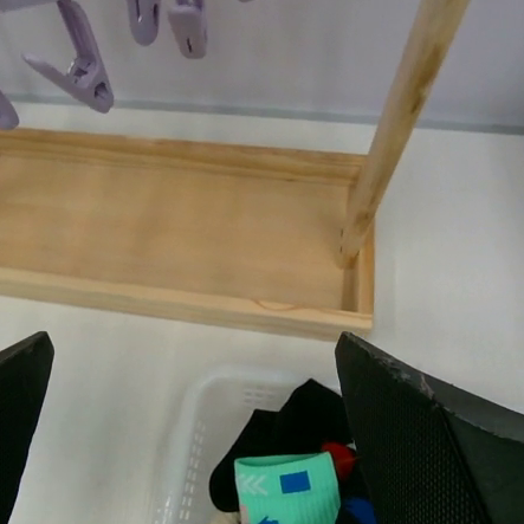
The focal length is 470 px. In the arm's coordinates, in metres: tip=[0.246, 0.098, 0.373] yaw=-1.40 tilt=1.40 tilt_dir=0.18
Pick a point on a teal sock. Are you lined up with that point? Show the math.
Teal sock: pixel (289, 493)
Where the gripper would land, going straight down: (220, 469)
Offset right in the picture ≈ 0.056 m
Offset up in the picture ≈ -0.021 m
Picture right, in the arm's axes = (cos(yaw), sin(yaw)) = (cos(-1.40), sin(-1.40)) = (0.170, -0.985)
Picture up, in the arm's axes = (-sin(yaw), cos(yaw)) = (0.985, 0.170)
Move = offset right · picture right + offset up · picture up = 0.056 · (0.170, -0.985) + (-0.021) · (0.985, 0.170) = (-0.011, -0.059) m
Goal = tip + move = (0.246, 0.098) + (-0.011, -0.059) = (0.235, 0.039) m
Length of the move = √((-0.011)² + (-0.059)²) = 0.060 m
Lined up (within 0.02 m)? 0.060 ≥ 0.02, so no
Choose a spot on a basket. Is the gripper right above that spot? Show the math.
Basket: pixel (220, 403)
Where the gripper would land, going straight down: (220, 469)
Offset right in the picture ≈ 0.001 m
Offset up in the picture ≈ 0.054 m
Picture right, in the arm's axes = (cos(yaw), sin(yaw)) = (cos(-1.40), sin(-1.40)) = (0.170, -0.985)
Picture up, in the arm's axes = (-sin(yaw), cos(yaw)) = (0.985, 0.170)
Move = offset right · picture right + offset up · picture up = 0.001 · (0.170, -0.985) + 0.054 · (0.985, 0.170) = (0.053, 0.008) m
Goal = tip + move = (0.246, 0.098) + (0.053, 0.008) = (0.299, 0.106) m
Length of the move = √(0.053² + 0.008²) = 0.054 m
Lined up (within 0.02 m)? 0.054 ≥ 0.02, so no
